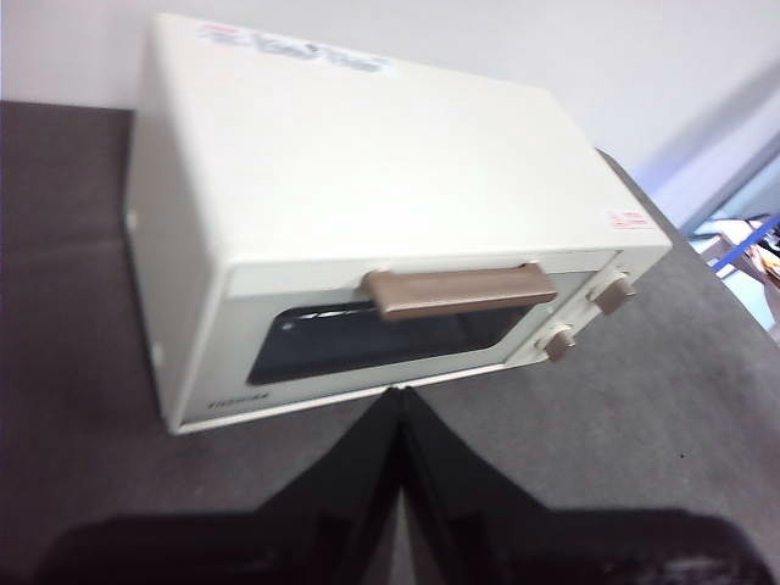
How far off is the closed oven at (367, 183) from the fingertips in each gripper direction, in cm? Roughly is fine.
Approximately 2 cm to the left, 2 cm up and 22 cm forward.

